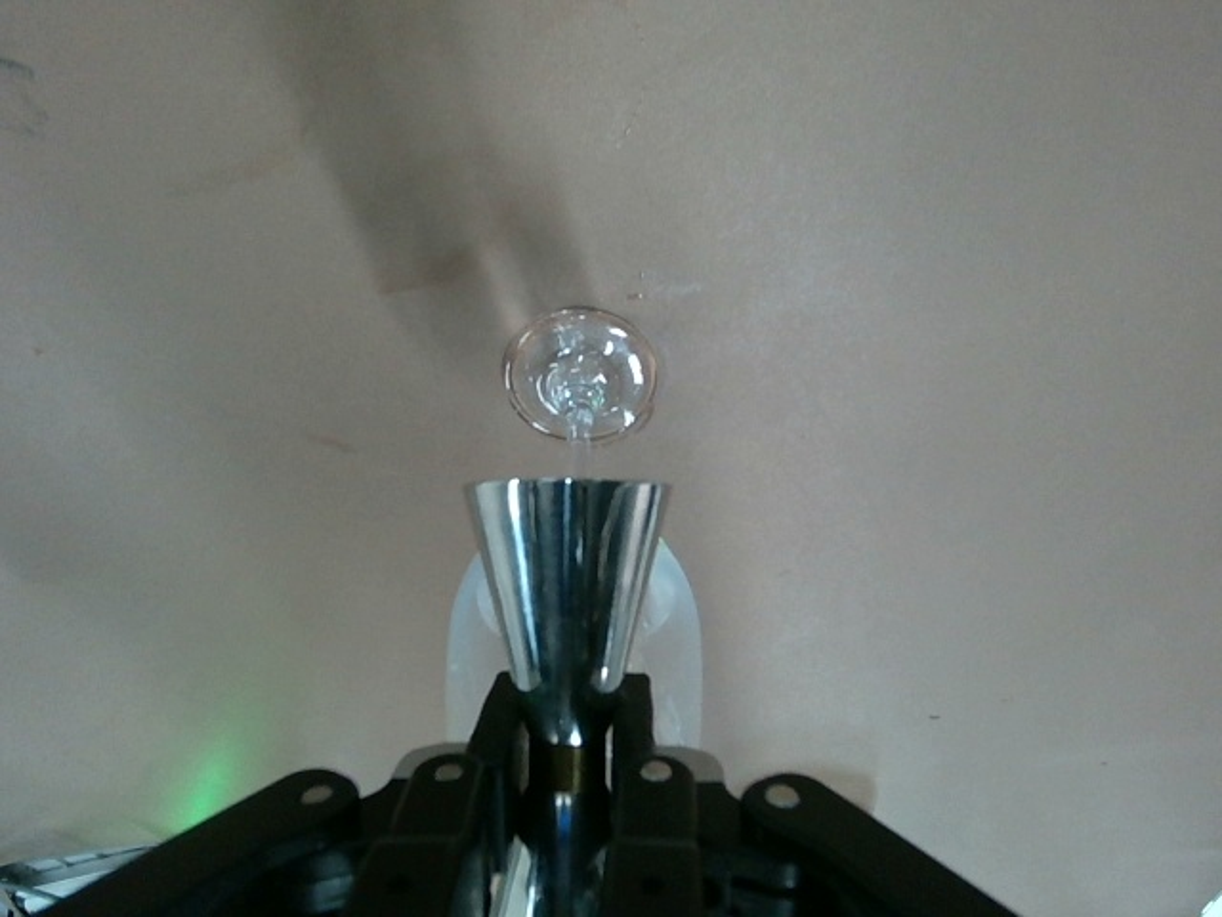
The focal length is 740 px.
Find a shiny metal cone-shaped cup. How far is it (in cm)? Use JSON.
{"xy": [566, 543], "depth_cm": 12.6}
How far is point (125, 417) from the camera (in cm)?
34.6
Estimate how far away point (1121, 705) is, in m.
0.531
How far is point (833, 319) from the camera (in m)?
0.321
